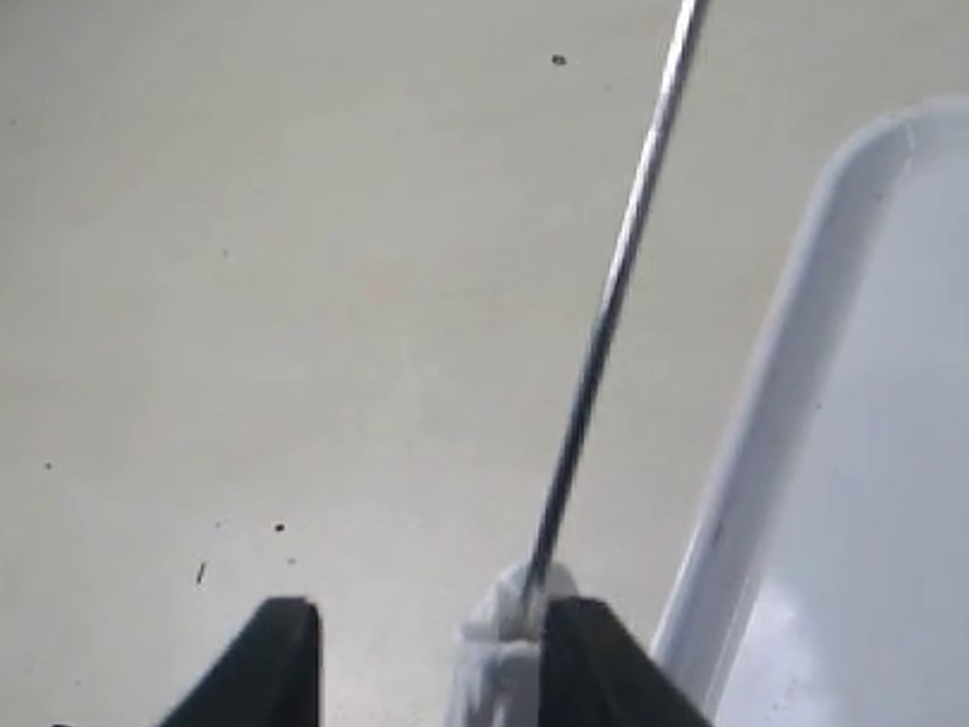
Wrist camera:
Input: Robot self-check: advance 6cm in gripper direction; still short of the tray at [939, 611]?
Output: Yes
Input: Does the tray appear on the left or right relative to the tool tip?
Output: Right
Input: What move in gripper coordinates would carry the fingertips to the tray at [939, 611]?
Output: Right by 12.2cm, down by 8.2cm, forward by 14.3cm
